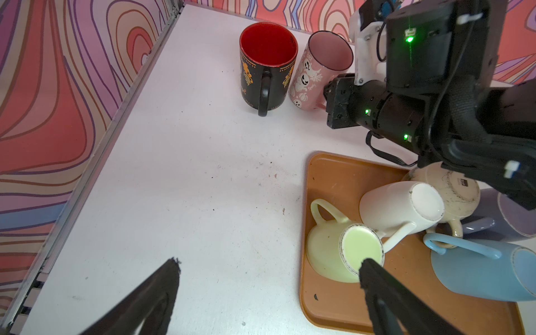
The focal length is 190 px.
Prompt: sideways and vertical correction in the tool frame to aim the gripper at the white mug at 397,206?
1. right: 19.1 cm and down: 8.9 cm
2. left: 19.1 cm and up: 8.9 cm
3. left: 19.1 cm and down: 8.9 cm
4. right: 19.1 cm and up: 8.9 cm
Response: 1

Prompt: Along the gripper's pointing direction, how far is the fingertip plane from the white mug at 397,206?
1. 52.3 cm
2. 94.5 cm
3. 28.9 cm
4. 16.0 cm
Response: 4

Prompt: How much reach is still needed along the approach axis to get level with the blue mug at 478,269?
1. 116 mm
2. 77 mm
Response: 1

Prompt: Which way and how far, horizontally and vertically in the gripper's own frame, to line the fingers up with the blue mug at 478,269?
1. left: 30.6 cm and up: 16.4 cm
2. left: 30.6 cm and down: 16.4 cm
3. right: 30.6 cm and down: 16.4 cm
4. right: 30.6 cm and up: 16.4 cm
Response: 3

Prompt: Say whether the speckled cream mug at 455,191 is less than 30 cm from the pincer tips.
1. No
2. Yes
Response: 1

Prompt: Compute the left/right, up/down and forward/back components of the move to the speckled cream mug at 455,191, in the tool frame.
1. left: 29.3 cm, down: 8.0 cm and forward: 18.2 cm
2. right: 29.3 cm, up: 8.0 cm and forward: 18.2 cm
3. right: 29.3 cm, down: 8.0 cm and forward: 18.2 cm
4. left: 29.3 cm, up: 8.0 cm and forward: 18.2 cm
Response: 3

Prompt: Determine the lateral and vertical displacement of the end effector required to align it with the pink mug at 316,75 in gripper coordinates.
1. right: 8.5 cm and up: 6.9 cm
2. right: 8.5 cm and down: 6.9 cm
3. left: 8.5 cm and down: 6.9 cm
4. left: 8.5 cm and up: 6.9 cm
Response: 1

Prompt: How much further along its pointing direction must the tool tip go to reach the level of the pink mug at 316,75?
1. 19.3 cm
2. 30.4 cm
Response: 2

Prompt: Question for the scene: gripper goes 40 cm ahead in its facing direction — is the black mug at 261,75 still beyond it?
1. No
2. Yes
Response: 1

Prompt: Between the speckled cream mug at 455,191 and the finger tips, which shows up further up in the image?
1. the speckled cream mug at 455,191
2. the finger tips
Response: 1

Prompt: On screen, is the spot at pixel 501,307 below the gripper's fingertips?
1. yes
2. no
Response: 1

